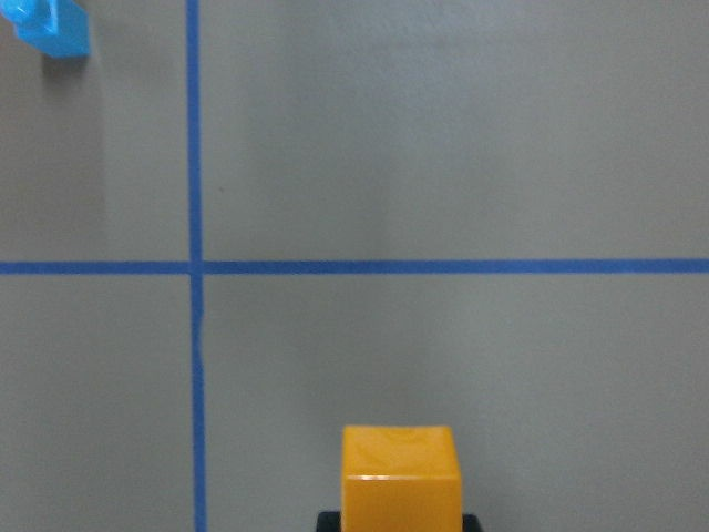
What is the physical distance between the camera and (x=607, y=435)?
36.4 cm

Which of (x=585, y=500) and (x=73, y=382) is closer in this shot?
(x=585, y=500)

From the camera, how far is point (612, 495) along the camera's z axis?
364mm

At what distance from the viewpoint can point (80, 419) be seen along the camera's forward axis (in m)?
0.406

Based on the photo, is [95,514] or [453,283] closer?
[453,283]

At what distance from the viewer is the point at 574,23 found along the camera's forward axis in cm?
36.4

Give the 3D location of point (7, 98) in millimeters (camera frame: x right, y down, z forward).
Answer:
(-281, -134, 410)

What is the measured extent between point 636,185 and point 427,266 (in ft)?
0.515

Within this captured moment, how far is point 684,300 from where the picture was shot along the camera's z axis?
357 mm

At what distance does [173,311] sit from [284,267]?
0.094 metres

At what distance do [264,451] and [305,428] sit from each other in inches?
1.45

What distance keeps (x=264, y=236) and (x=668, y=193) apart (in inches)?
11.48

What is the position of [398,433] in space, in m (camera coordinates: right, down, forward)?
(0.013, 0.051, 0.153)

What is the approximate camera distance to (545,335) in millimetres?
368

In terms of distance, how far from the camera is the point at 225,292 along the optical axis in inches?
15.39

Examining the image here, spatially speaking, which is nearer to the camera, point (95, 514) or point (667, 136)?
point (667, 136)

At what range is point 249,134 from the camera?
0.390 metres

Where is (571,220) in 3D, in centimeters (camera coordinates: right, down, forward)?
(15.3, -3.2, 36.5)

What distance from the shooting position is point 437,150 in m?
0.375

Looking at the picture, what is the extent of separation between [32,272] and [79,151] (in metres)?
0.103

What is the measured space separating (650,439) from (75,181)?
18.57 inches
